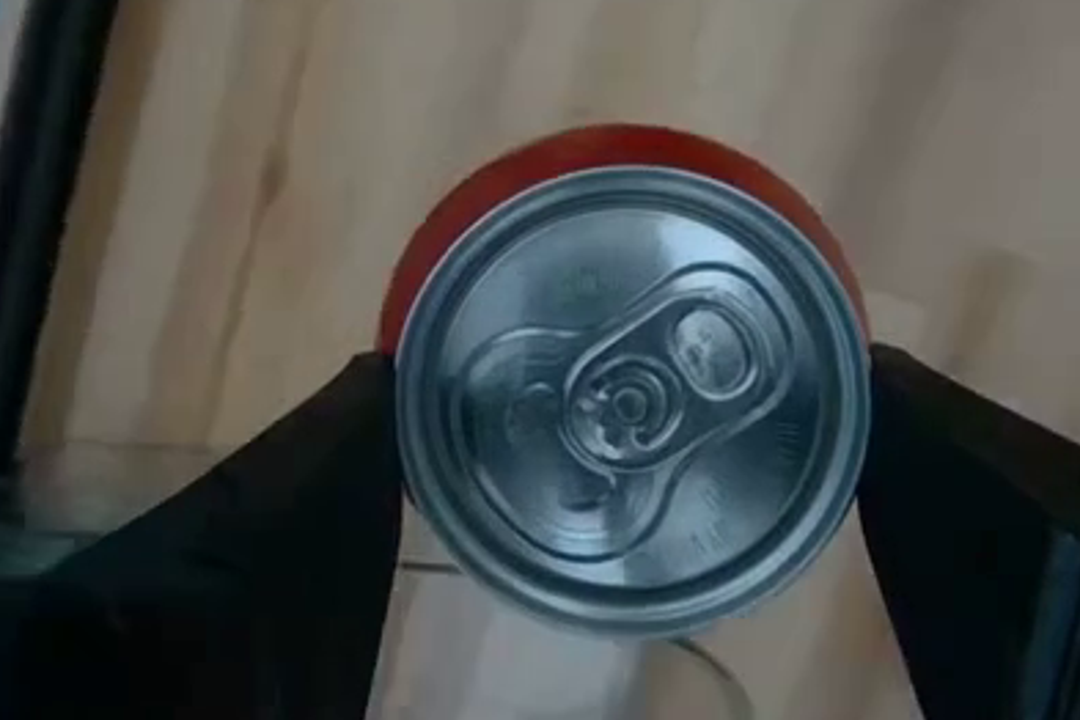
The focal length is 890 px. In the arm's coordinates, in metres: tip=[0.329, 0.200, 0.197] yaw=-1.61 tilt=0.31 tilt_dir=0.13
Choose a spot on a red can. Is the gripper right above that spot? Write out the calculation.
Red can: at (630, 413)
Spot straight below the gripper: (602, 397)
Offset right in the picture ~ 0.003 m
Offset up in the picture ~ 0.001 m
Picture right, in the arm's axes = (cos(yaw), sin(yaw)) = (cos(-1.61), sin(-1.61)) = (-0.039, -0.999)
Picture up, in the arm's axes = (-sin(yaw), cos(yaw)) = (0.999, -0.039)
Move = offset right * picture right + offset up * picture up = 0.003 * (-0.039, -0.999) + 0.001 * (0.999, -0.039) = (0.001, -0.003) m
Target = tip + move = (0.329, 0.200) + (0.001, -0.003) = (0.330, 0.197) m
Length of the move = sqrt(0.001**2 + (-0.003)**2) = 0.003 m
Lined up (within 0.02 m)? 0.003 < 0.02, so yes
